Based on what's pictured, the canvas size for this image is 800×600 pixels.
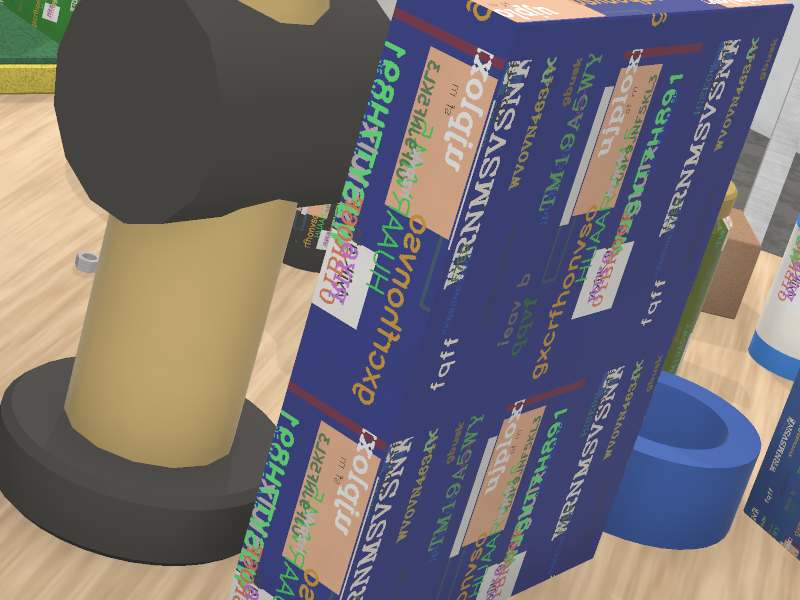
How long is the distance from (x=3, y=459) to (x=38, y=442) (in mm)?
24

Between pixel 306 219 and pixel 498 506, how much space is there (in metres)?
0.364

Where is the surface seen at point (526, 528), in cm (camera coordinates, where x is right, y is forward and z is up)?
(5.6, 87.6, -10.2)

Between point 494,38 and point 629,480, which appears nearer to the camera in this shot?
point 494,38

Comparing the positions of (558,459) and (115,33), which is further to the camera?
(558,459)

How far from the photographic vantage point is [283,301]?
1.130m

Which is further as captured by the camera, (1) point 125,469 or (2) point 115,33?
(1) point 125,469

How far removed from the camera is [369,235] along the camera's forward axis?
73.6 cm

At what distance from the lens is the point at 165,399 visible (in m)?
0.834

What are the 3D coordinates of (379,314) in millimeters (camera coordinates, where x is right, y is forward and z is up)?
(-8, 739, -5)

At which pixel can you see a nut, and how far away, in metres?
[86,261], 1.090 metres

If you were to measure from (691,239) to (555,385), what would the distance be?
97 mm

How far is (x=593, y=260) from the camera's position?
0.807 m

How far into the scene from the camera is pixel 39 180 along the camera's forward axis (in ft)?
3.917

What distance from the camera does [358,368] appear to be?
29.49 inches

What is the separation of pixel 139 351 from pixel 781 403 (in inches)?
19.83

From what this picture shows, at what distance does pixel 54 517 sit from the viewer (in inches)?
32.77

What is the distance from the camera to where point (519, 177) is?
2.392ft
